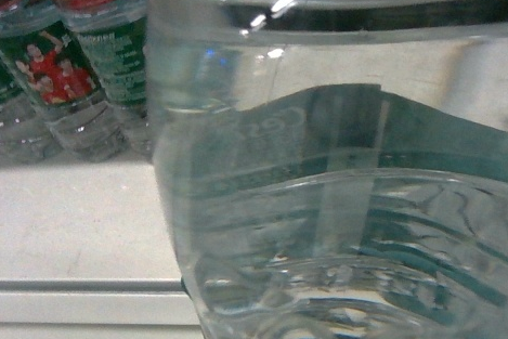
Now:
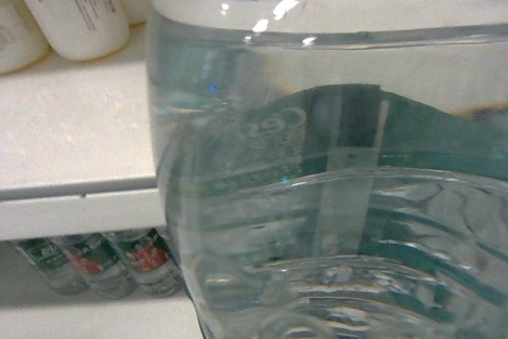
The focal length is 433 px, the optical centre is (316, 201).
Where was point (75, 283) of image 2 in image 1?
out of view
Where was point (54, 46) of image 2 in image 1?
out of view
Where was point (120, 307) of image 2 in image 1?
[32, 174]
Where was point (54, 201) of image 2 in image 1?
out of view
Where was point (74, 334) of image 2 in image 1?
out of view
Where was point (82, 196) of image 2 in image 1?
out of view
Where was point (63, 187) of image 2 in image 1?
out of view
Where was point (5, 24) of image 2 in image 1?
out of view
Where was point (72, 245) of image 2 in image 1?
out of view
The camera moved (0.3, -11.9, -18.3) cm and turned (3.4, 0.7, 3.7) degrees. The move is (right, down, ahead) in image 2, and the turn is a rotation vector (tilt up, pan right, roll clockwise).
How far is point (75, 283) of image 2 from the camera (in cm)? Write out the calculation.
Same point in image 1: out of view, so can't triangulate
Estimated depth: about 54.9 cm
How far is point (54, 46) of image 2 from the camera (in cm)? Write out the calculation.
Same point in image 1: out of view, so can't triangulate
Estimated depth: about 35.8 cm
